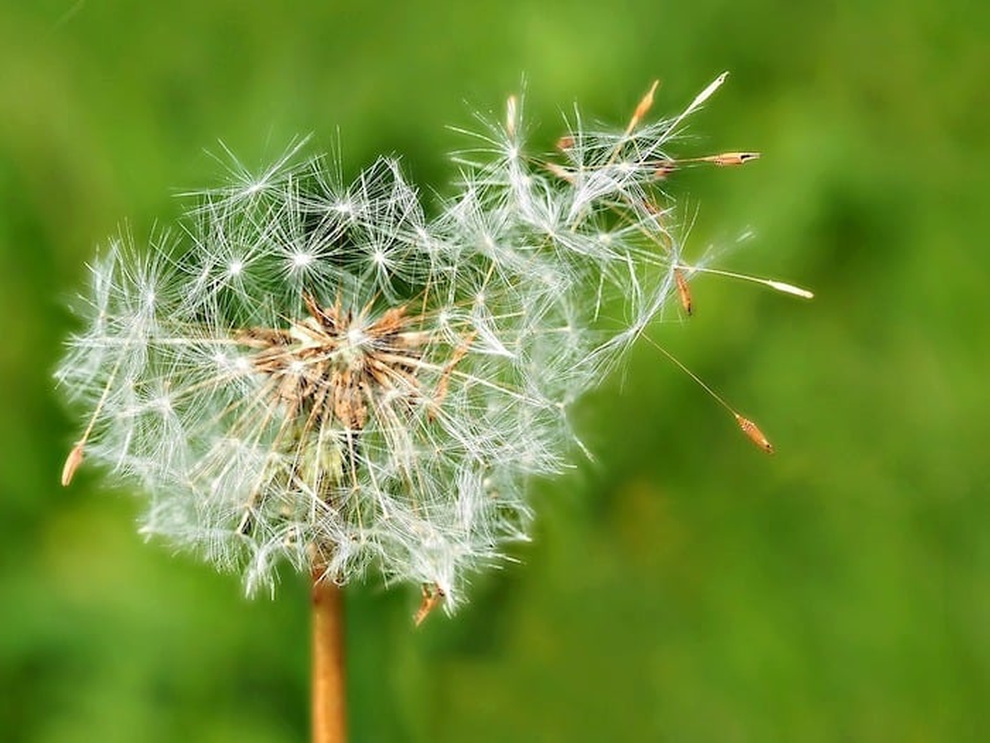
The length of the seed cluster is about 59 millimeters.
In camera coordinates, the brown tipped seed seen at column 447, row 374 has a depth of 117 millimeters.
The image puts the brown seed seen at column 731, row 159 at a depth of 107 millimeters.
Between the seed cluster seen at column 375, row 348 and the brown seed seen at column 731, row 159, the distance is 30 millimeters.
